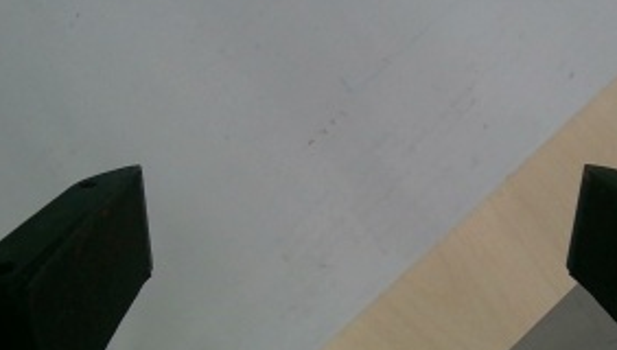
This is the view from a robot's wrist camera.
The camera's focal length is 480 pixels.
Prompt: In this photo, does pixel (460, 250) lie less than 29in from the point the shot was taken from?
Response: Yes

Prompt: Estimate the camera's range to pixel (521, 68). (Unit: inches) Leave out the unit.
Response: 13.6

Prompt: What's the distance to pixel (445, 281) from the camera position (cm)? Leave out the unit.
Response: 37.5

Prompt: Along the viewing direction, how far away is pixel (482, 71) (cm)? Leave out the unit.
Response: 34.2

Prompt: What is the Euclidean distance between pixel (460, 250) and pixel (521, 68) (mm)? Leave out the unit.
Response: 146

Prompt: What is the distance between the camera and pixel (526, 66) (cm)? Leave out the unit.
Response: 34.6

